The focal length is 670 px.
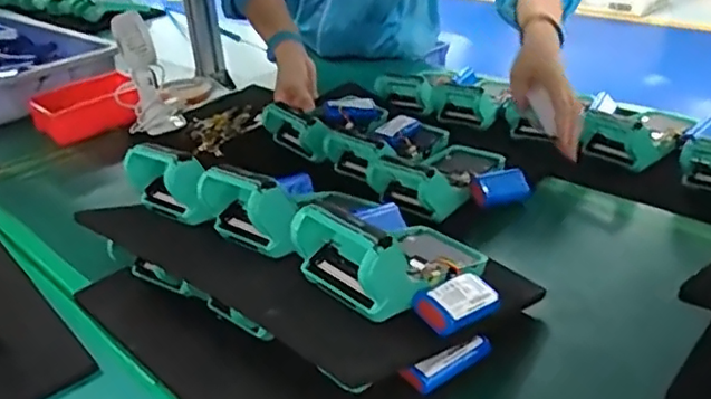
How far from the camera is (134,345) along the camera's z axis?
0.591 meters

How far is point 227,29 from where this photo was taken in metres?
1.223

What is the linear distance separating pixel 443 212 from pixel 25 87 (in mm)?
794

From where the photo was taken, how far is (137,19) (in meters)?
0.941

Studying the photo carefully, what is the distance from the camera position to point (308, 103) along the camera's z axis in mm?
967

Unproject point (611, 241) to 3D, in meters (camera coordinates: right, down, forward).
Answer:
(0.267, 0.044, 0.707)

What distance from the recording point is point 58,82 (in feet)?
3.742

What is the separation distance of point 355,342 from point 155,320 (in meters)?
0.257

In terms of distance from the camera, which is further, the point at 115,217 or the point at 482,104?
the point at 482,104

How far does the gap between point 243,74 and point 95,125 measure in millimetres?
314

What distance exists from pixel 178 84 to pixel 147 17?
865mm

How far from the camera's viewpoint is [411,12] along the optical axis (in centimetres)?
126.2

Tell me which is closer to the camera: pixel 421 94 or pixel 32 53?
pixel 421 94

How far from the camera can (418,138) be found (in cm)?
87.1

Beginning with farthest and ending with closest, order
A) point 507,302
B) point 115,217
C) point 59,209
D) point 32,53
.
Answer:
point 32,53
point 59,209
point 115,217
point 507,302

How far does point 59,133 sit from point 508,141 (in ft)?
2.247

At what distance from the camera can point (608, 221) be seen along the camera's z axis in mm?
735

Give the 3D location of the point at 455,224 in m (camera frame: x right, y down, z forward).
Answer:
(0.107, 0.026, 0.713)

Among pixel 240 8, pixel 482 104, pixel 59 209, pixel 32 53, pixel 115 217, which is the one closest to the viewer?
pixel 115 217

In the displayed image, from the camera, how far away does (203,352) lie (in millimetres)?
569

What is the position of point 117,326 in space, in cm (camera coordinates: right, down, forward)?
(-22.2, 11.9, 61.1)

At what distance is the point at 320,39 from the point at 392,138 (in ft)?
1.833

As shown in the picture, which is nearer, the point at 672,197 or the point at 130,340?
the point at 130,340
